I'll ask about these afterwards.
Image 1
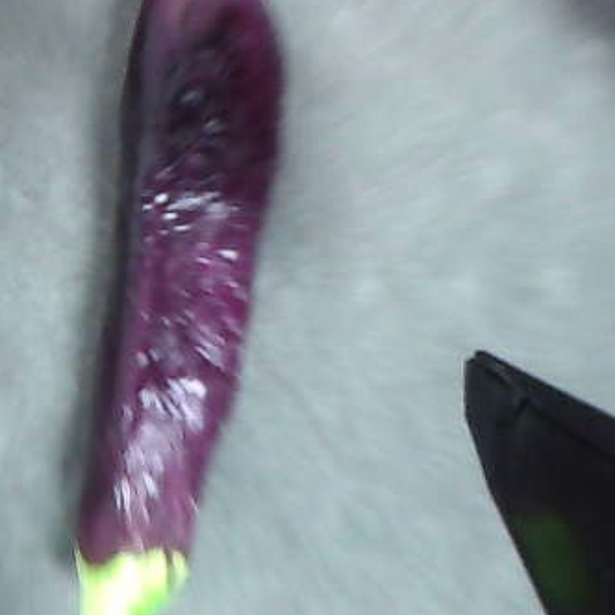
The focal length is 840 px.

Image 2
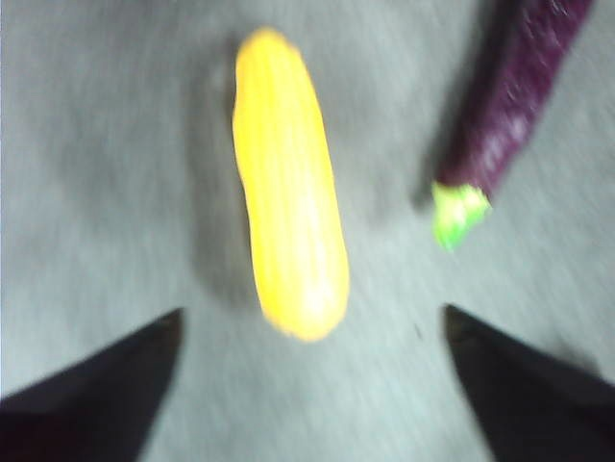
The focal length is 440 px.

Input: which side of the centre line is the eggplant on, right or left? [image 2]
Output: Right.
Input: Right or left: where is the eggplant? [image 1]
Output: Left.
